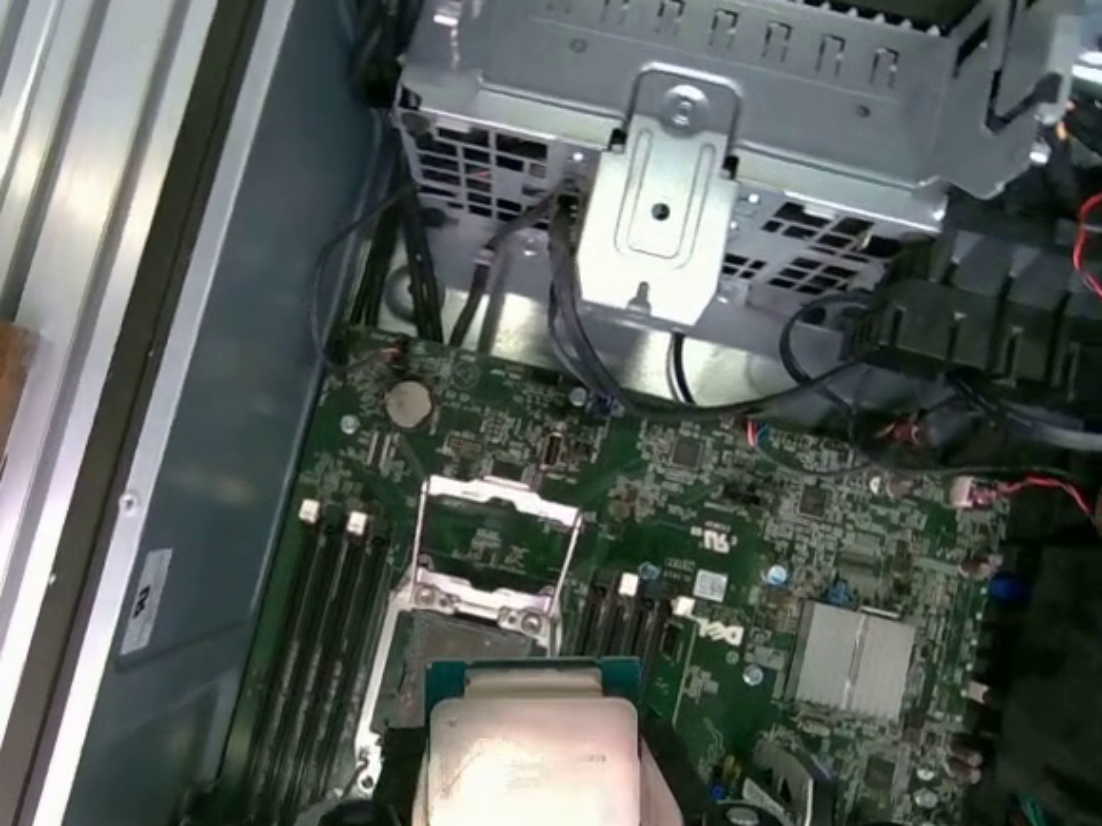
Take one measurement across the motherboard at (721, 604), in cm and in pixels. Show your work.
Real span ≈ 29.9 cm
Edge pixels: (286, 538), (974, 643)
Span in the image = √((974 - 286)² + (643 - 538)²) = 696 px
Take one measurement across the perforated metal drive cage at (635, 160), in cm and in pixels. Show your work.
Real span ≈ 20.8 cm
Edge pixels: (410, 160), (1028, 160)
Span in the image = 1028 - 410 = 618 px
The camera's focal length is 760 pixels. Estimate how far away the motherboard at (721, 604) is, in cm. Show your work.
Distance from the camera = focal length × real span / span in the image = 760 × 29.9 / 696 = 32.6 cm
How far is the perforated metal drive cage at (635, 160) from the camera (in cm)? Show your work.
Distance from the camera = focal length × real span / span in the image = 760 × 20.8 / 618 = 25.6 cm
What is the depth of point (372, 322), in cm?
34.7
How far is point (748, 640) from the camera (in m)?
0.322
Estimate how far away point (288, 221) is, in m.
0.256
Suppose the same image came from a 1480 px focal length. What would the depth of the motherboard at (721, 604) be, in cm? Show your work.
Distance from the camera = focal length × real span / span in the image = 1480 × 29.9 / 696 = 63.6 cm
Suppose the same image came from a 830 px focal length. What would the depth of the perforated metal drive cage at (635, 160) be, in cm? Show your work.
Distance from the camera = focal length × real span / span in the image = 830 × 20.8 / 618 = 27.9 cm
